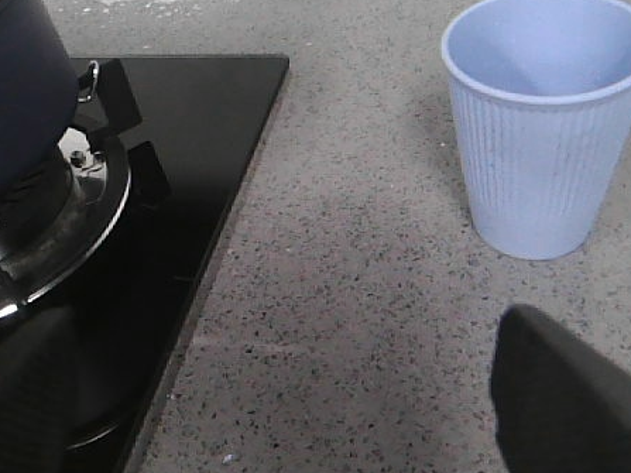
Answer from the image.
If we cropped this photo down to only its right half, would the light blue ribbed cup seen at x=551, y=64 still be in it? Answer: yes
If you cut the picture in two and binned the half without the light blue ribbed cup seen at x=551, y=64, which half, right or left, did you bin? Answer: left
